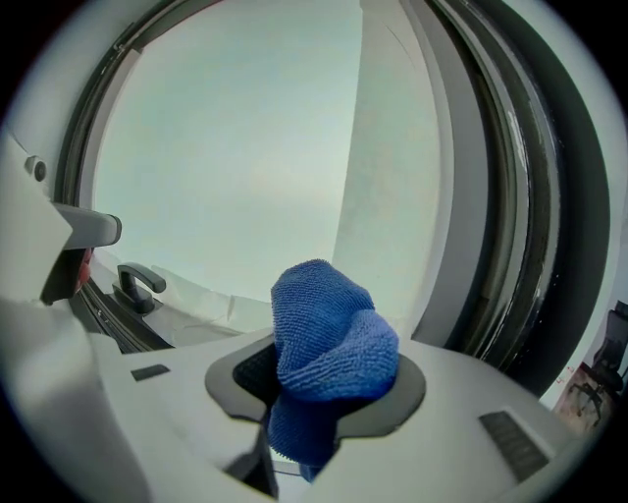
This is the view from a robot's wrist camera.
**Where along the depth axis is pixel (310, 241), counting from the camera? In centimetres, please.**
Estimated at 13.5 centimetres.

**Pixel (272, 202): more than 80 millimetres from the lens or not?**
Yes.

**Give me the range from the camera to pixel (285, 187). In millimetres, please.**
It's 129 millimetres away.

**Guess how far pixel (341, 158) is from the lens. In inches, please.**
4.8 inches or so.

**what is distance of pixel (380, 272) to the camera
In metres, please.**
0.130 metres, roughly.

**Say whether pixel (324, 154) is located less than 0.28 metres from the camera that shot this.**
Yes.

